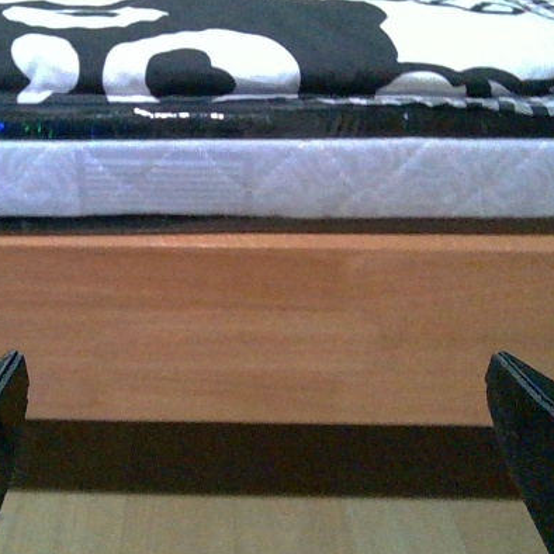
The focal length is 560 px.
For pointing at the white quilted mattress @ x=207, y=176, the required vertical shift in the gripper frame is down.
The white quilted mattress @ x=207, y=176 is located 262 mm from the end effector's fingertips.
